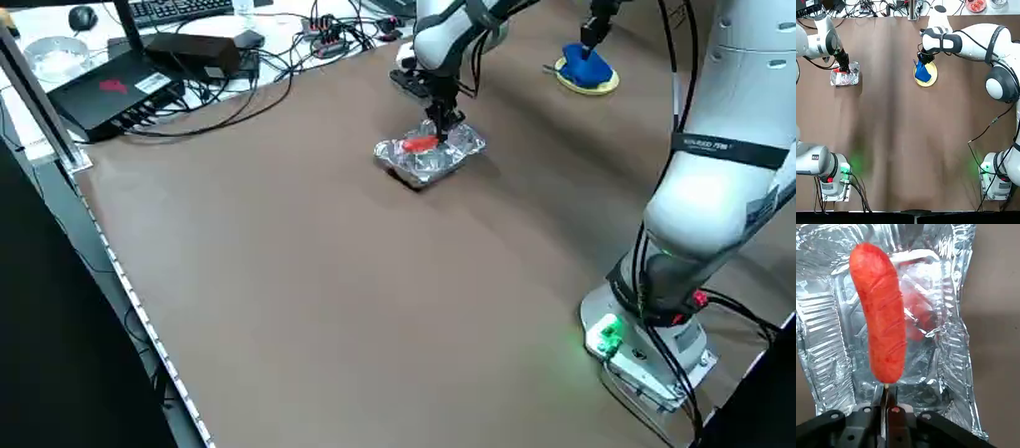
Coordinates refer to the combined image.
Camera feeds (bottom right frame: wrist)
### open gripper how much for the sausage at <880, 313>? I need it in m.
Close to 0.024 metres.

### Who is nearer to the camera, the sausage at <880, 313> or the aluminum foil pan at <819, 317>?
I'd say the sausage.

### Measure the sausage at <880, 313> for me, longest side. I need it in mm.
Maybe 87 millimetres.

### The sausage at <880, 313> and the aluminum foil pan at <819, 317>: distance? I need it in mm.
Somewhere around 91 millimetres.

